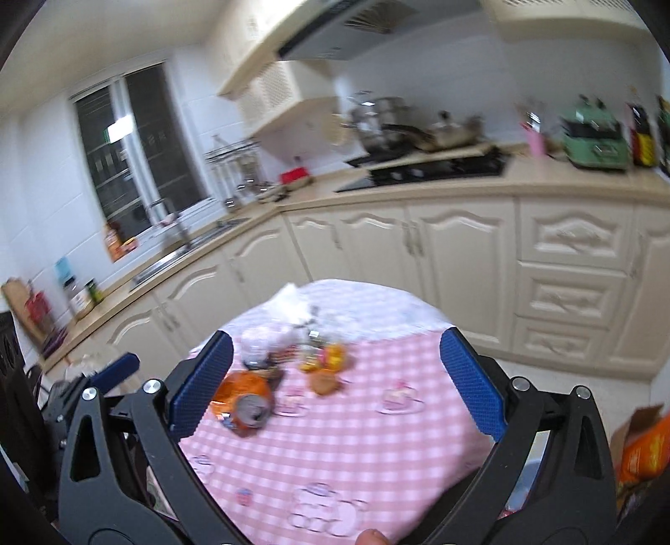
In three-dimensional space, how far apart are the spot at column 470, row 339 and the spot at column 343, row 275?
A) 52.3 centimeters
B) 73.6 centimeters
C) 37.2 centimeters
B)
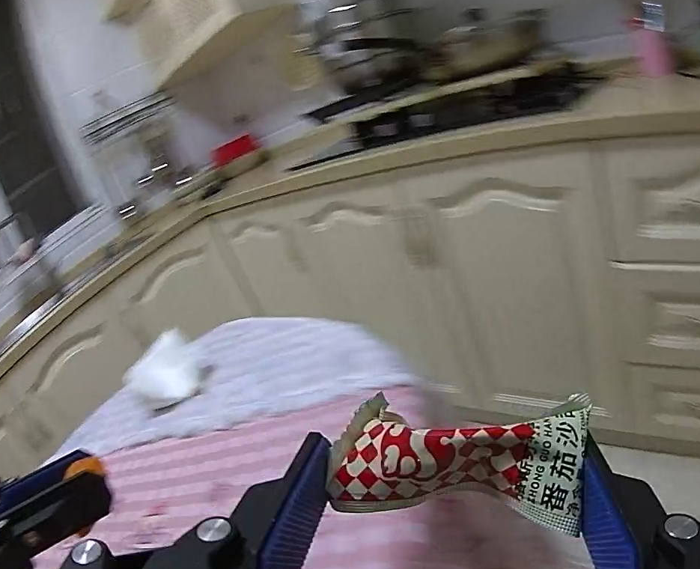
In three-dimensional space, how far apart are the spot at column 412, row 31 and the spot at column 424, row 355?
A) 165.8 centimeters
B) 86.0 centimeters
B)
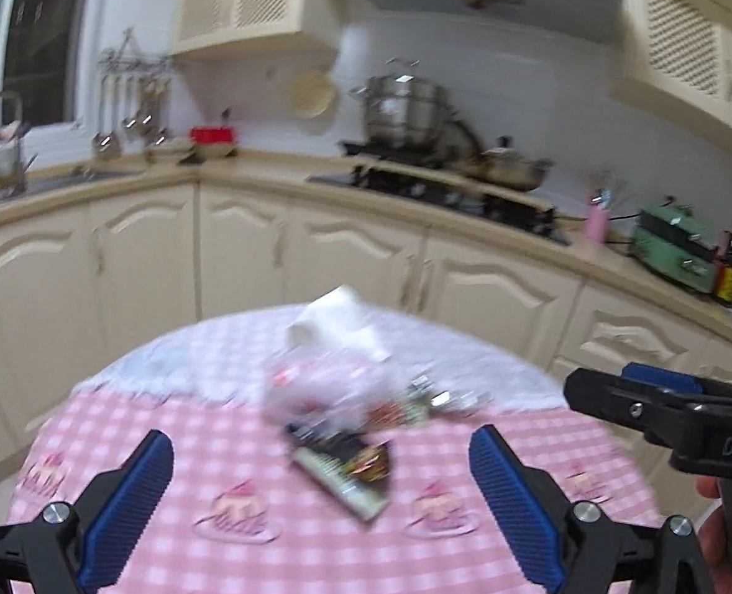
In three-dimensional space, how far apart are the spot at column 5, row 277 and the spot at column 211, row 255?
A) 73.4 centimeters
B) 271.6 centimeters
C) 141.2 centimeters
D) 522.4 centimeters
A)
